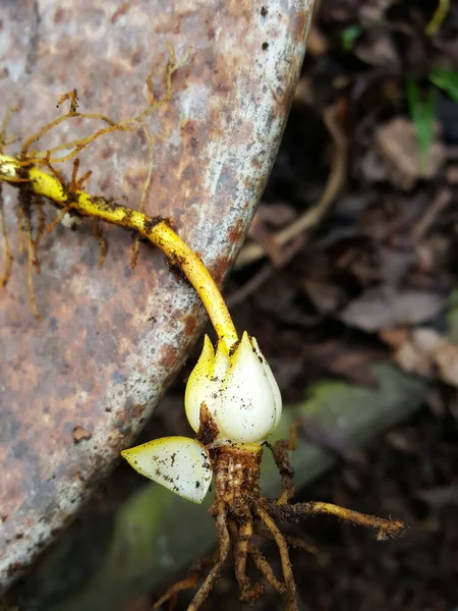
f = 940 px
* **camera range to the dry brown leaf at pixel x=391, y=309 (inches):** 16.7
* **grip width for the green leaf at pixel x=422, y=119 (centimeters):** 1.0
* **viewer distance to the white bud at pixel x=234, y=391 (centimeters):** 26.1
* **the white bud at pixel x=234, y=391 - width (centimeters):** 2.7
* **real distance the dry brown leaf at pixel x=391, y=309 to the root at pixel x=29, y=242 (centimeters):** 18.9
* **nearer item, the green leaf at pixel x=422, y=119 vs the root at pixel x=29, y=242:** root
